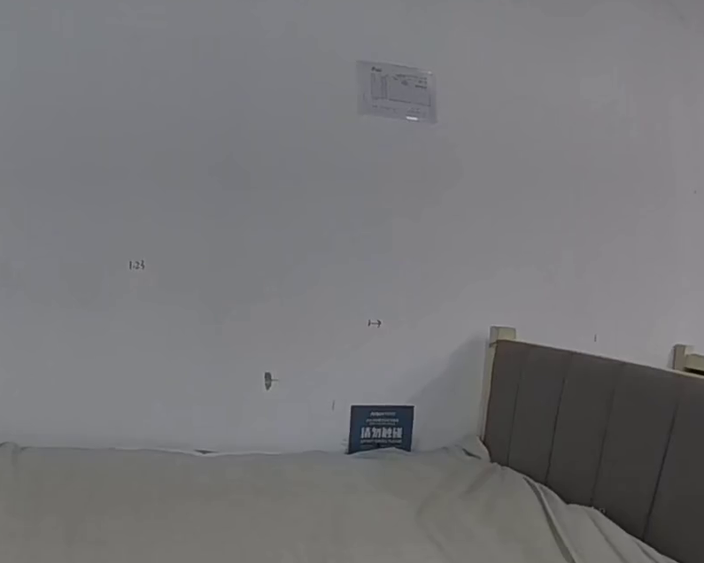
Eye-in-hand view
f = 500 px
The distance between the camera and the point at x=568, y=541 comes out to 70.6 centimeters.
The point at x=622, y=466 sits 76.6 centimeters from the camera.
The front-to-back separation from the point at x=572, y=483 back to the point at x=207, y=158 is 35.0 centimeters.
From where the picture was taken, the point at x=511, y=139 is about 146.4 centimeters away.
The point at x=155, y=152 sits 120.1 centimeters from the camera.
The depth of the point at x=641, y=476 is 71.3 centimeters.
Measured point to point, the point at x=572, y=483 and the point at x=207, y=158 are 111.1 centimeters apart.
